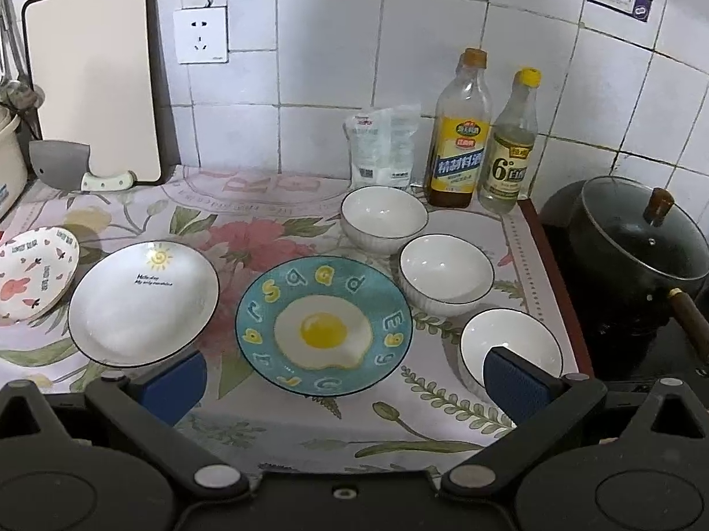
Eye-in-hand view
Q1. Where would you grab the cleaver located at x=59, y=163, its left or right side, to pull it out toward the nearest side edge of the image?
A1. Left.

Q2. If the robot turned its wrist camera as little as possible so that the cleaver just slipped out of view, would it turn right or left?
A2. Right.

